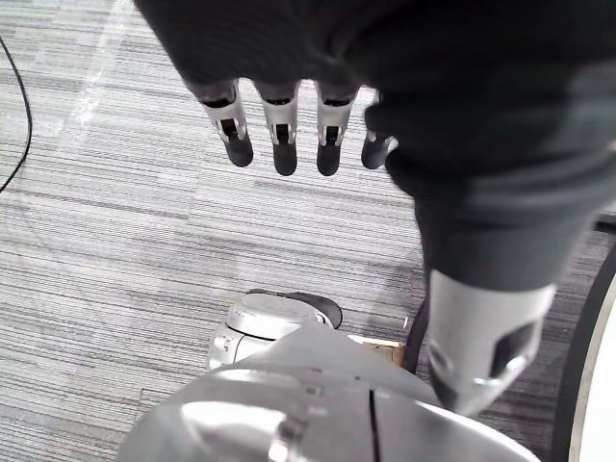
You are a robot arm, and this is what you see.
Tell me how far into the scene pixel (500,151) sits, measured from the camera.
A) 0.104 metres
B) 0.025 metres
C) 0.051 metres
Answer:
C) 0.051 metres
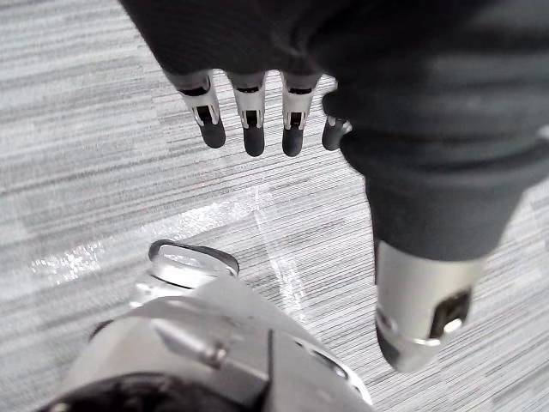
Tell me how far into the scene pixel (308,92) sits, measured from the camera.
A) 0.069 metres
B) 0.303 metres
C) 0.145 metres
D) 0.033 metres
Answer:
C) 0.145 metres
